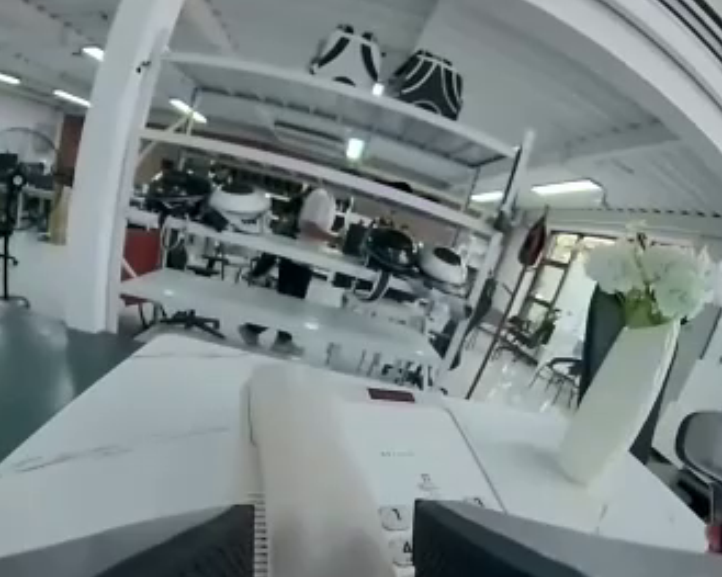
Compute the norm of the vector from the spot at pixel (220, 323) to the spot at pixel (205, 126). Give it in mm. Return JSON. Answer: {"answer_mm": 4896}
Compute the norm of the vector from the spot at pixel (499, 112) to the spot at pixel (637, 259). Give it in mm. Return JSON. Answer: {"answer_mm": 3489}
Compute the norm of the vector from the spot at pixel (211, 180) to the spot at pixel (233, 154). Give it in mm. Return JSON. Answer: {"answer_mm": 317}
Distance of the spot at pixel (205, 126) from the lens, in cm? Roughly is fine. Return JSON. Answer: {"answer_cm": 581}
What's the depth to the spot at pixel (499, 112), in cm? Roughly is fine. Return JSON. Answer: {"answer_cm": 307}
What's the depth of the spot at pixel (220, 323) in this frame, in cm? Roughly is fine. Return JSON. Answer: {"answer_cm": 285}
